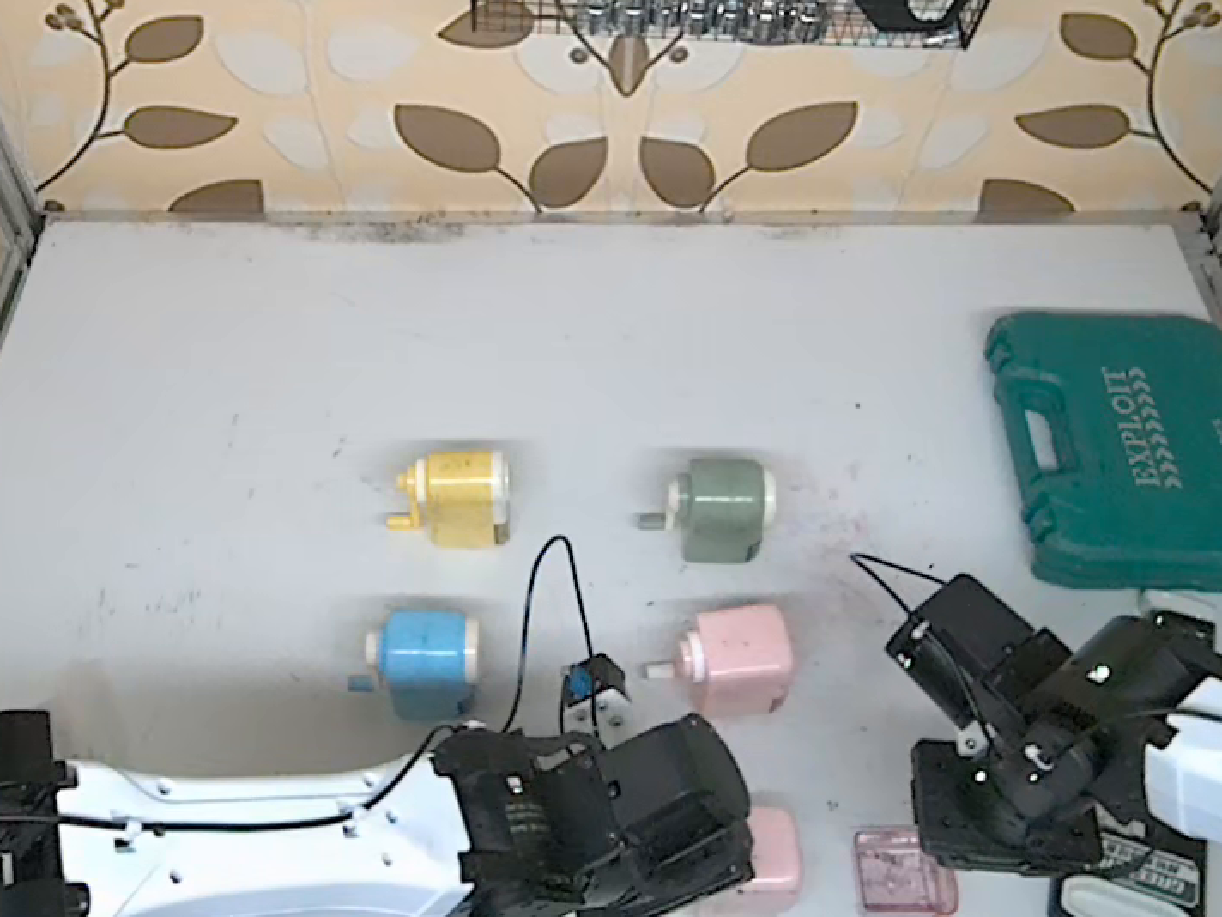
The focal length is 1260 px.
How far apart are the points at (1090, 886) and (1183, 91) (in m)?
0.706
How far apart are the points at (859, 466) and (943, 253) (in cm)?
27.1
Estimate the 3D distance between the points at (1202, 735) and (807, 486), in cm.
50.0
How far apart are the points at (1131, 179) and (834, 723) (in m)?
0.641
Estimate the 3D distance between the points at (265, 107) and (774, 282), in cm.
51.0
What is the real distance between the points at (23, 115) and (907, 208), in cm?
85.2
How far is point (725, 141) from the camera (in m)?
1.197
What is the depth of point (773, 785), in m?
0.899
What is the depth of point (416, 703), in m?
0.888
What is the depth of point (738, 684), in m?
0.863
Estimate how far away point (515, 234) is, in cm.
123.1
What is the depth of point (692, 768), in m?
0.590
